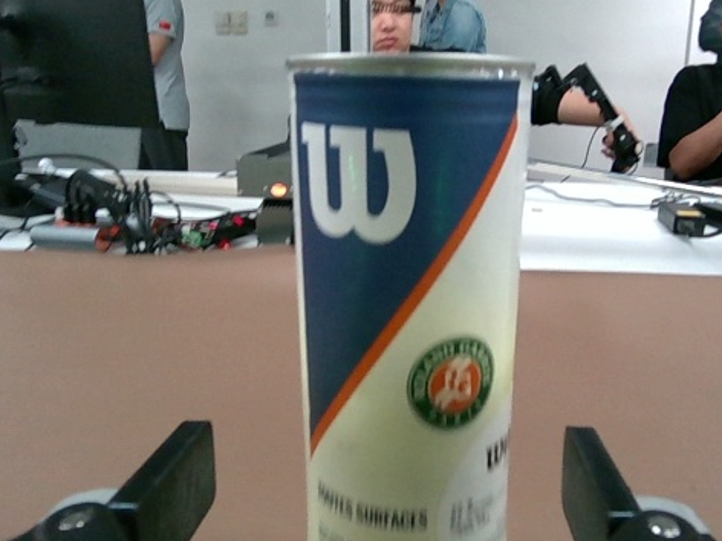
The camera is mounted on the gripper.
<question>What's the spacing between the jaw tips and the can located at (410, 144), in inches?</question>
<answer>3.4 in</answer>
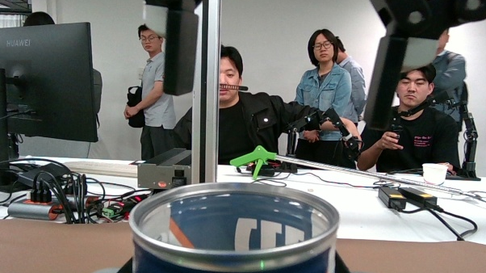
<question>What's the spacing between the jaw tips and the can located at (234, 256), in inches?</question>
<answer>3.5 in</answer>
